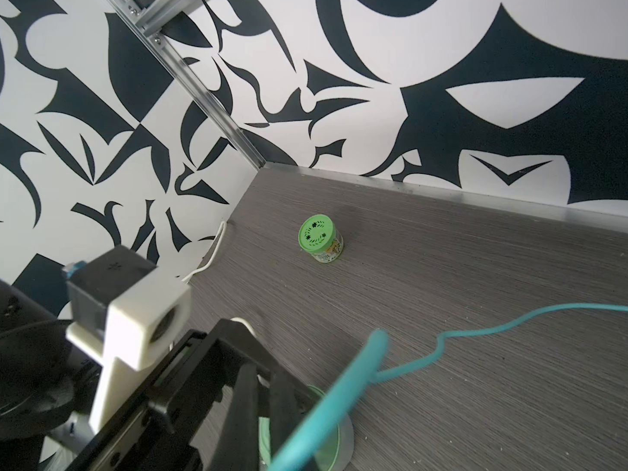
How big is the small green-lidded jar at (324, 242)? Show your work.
Real size ≈ 8.1 cm
Opposite edges: (304, 222), (338, 256)
Size in the image = √((338 − 304)² + (256 − 222)²) = 48 px
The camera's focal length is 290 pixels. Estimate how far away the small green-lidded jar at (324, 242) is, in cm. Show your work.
Depth = focal length × real size / size in the image = 290 × 8.1 / 48 = 48.9 cm
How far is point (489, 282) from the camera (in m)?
0.369
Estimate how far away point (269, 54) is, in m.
0.484
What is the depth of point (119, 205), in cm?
65.5
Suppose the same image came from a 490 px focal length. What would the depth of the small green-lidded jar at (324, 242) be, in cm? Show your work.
Depth = focal length × real size / size in the image = 490 × 8.1 / 48 = 82.7 cm
